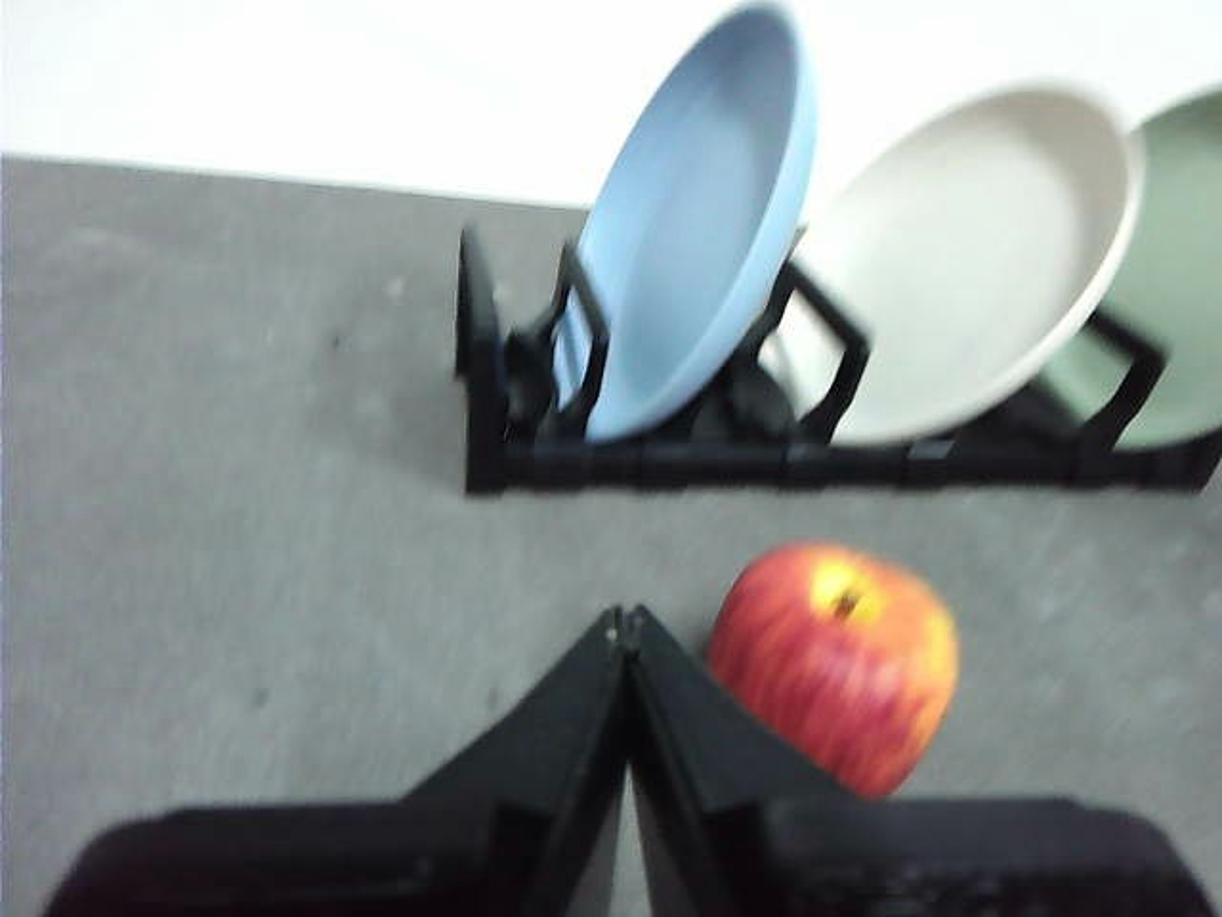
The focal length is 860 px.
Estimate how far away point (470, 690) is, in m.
0.293
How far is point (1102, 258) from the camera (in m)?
0.362
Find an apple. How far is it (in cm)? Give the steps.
Location: (837, 658)
Edges: (742, 575), (938, 724)
Span in the image = sqrt((938 - 742)**2 + (724 - 575)**2) = 246 px
True span ~ 6.9 cm
Depth = focal length * true span / span in the image = 860 * 6.9 / 246 = 24.1 cm
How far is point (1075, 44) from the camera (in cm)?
75.6
